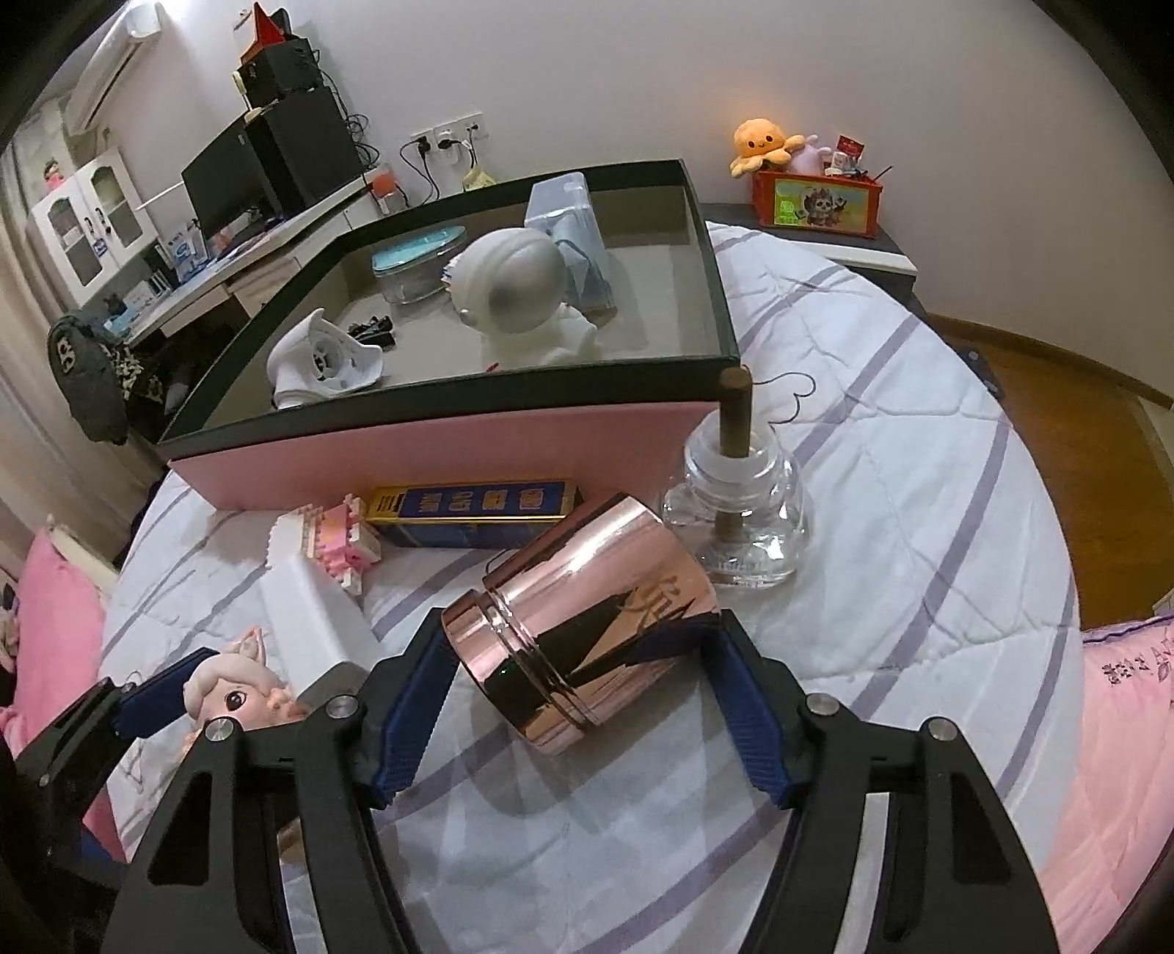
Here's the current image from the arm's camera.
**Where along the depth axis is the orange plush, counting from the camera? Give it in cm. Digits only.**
75.6

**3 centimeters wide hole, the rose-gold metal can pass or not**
no

